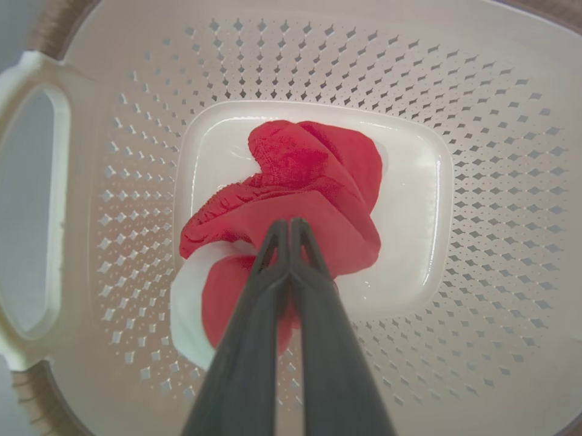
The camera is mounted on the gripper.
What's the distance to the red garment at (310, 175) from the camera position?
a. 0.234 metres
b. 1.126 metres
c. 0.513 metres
a
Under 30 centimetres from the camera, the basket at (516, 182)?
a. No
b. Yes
b
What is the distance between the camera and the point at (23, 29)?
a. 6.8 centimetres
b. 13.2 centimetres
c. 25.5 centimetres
c
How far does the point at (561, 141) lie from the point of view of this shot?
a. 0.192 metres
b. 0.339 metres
a
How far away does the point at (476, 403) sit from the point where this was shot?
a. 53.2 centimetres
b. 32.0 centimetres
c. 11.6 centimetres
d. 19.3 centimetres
d
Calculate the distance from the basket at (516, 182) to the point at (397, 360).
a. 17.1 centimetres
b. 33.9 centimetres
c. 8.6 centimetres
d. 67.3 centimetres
a
